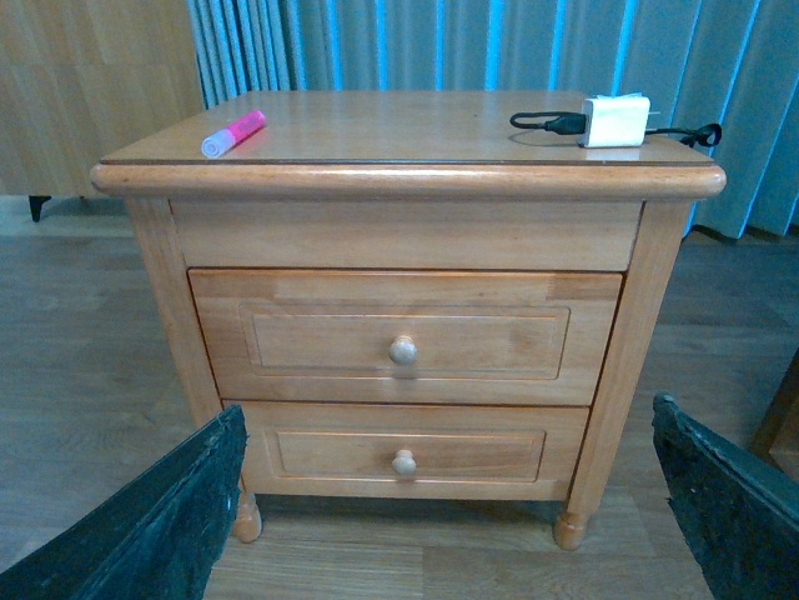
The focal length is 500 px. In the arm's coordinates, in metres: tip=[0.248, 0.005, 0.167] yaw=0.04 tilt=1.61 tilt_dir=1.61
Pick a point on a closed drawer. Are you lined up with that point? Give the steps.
Closed drawer: pixel (406, 339)
Where the gripper would land if lowered straight down: below the picture
Gap right in the picture: about -0.009 m
Gap up in the picture: about 0.310 m
Picture right, in the arm's axes = (cos(yaw), sin(yaw)) = (cos(0.04), sin(0.04)) = (0.999, 0.040)
Picture up, in the arm's axes = (-sin(yaw), cos(yaw)) = (-0.040, 0.999)
Move = gap right * picture right + gap up * picture up = -0.009 * (0.999, 0.040) + 0.310 * (-0.040, 0.999) = (-0.021, 0.309) m
New position = tip + move = (0.248, 0.005) + (-0.021, 0.309) = (0.227, 0.314) m
Distance to move = sqrt((-0.021)^2 + 0.309^2) = 0.310 m
Lined up (within 0.02 m)? 0.310 >= 0.02, so no
